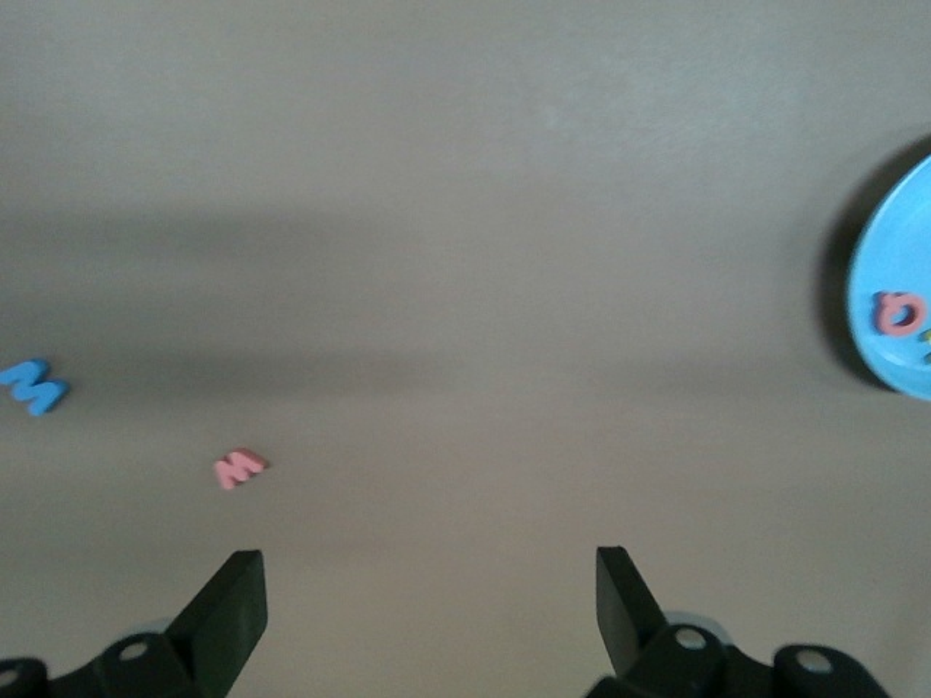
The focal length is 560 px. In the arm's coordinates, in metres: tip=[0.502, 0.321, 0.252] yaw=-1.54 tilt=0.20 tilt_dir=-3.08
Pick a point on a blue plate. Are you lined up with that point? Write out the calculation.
Blue plate: at (890, 265)
Going straight down, the gripper lands at: (447, 324)
Offset right in the image ~ 0.318 m
Offset up in the image ~ 0.040 m
Image right, in the arm's axes = (cos(yaw), sin(yaw)) = (cos(-1.54), sin(-1.54)) = (0.031, -1.000)
Image up, in the arm's axes = (-sin(yaw), cos(yaw)) = (1.000, 0.031)
Move = offset right * image right + offset up * image up = 0.318 * (0.031, -1.000) + 0.040 * (1.000, 0.031) = (0.050, -0.317) m
Target = tip + move = (0.502, 0.321) + (0.050, -0.317) = (0.552, 0.004) m
Distance to move = sqrt(0.050**2 + (-0.317)**2) = 0.321 m
Lined up (within 0.02 m)? 0.321 >= 0.02, so no
